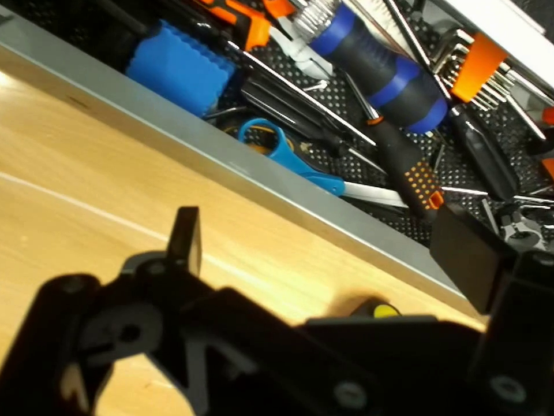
Q: Distance of the surface at [524, 365] from the lens, in mm?
A: 75
Q: Distance of the surface at [349, 107] from the lens, in mm?
A: 395
Q: Distance of the surface at [156, 282] from the lens, in mm?
A: 105
Q: Distance of the surface at [505, 398] from the lens, in mm?
A: 69
Q: Distance of the surface at [400, 147] from the lens, in mm?
A: 404
Q: Distance of the surface at [480, 380] from the lens, in mm?
A: 72
Q: What's the 3D distance the surface at [156, 282] to the surface at [20, 116], in mm?
A: 211
Q: How far away from the viewer does the surface at [20, 116] sit, in mm?
A: 255
